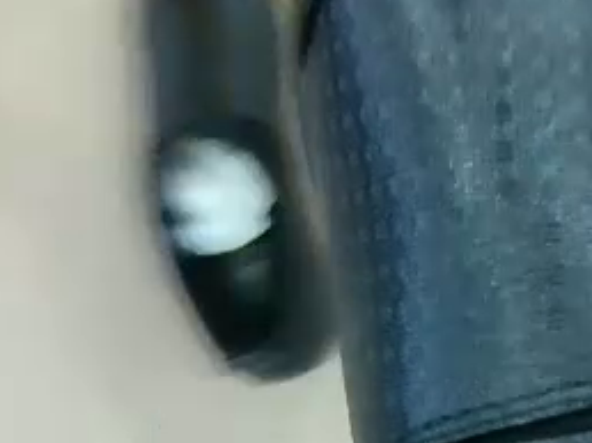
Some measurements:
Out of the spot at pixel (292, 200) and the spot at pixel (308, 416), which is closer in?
The spot at pixel (292, 200).
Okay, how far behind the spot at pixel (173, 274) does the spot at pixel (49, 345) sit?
About 11.1 centimetres.
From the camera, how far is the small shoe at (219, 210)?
About 38.6 centimetres.
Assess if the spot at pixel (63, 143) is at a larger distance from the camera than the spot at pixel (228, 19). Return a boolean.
True
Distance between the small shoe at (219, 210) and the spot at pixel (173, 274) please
About 3.9 centimetres.
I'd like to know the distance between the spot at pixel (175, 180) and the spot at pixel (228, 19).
About 8.7 centimetres.
